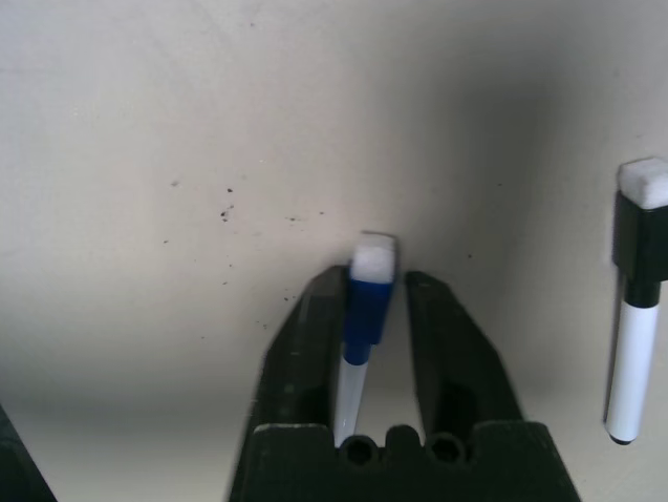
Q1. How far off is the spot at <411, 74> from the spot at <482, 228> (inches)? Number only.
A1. 1.7

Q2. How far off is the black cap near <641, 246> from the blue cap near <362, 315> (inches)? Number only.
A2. 2.8

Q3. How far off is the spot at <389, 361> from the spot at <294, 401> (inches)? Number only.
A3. 2.6

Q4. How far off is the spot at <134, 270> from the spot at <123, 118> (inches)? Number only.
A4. 1.8

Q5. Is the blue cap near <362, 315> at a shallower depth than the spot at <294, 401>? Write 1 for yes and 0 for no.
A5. 0

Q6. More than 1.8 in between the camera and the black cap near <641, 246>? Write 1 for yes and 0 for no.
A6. 1

